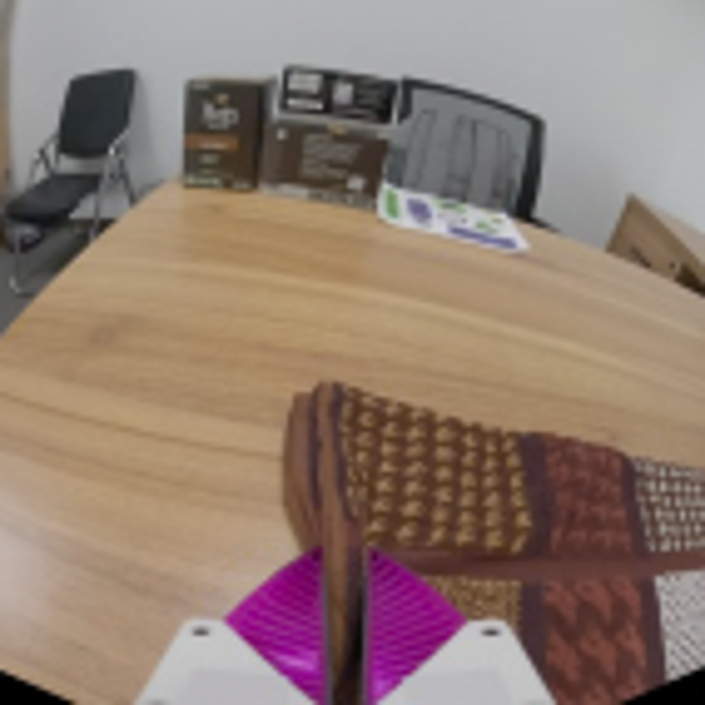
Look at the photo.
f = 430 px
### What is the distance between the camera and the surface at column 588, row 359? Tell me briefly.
I'd say 36.1 cm.

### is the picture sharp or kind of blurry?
it's fairly blurry, so small details like printed text can't be read clearly.

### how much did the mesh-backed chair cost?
can't tell from the photo

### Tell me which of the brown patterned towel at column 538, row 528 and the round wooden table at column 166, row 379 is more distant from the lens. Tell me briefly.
The farther one is the round wooden table.

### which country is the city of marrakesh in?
marrakesh is in morocco.

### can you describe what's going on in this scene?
a gripper with magenta fingers is holding the edge of a folded, patterned brown cloth on a wooden table. dark boxes and a printed white sheet sit at the far side of the table. behind it are a couple of chairs and a plain pale wall.

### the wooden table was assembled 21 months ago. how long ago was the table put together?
21 months ago

